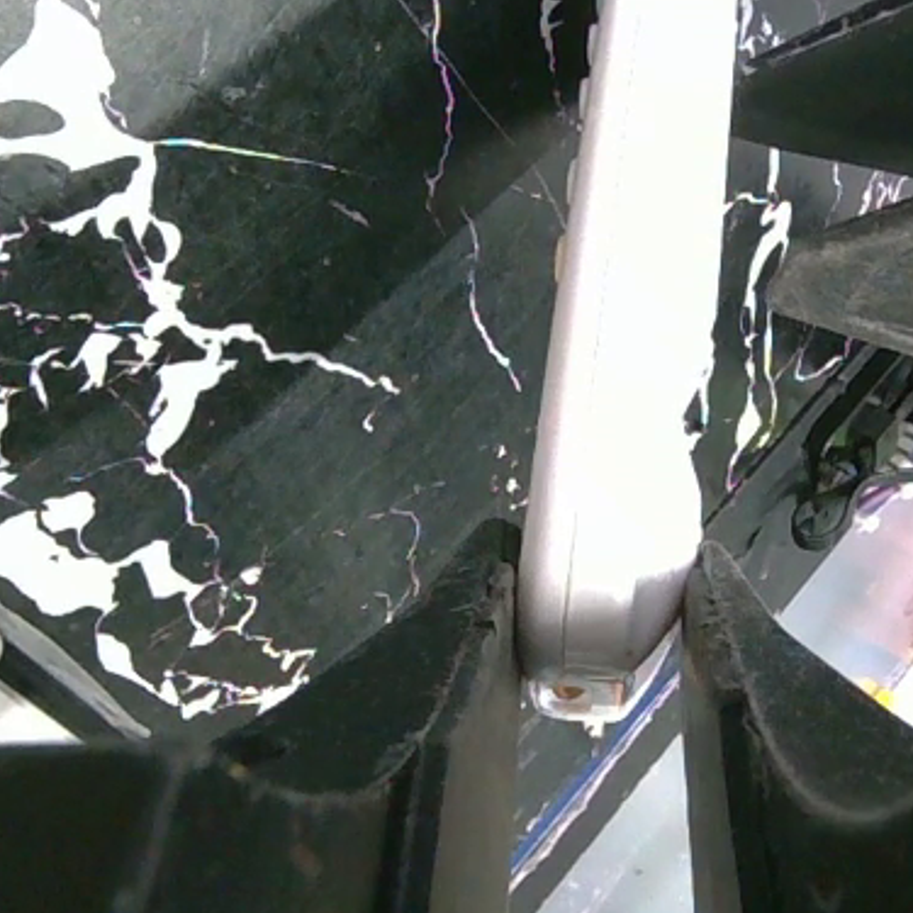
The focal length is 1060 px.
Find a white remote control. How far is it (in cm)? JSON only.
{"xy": [609, 544], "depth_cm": 12.2}
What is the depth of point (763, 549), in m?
0.431
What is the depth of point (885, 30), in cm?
18.5
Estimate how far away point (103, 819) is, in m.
0.034
